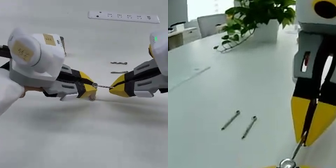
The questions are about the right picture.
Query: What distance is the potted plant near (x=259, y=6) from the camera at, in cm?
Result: Maybe 70.4 centimetres.
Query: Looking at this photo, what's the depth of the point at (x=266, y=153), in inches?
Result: The depth is 7.5 inches.
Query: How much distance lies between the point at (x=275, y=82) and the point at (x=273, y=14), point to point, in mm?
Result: My estimate is 469 millimetres.
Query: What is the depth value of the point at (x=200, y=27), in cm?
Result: The camera is 148.3 centimetres from the point at (x=200, y=27).
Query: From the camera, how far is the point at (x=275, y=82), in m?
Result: 0.380 metres from the camera.
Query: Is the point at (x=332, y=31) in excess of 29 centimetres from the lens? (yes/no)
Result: No
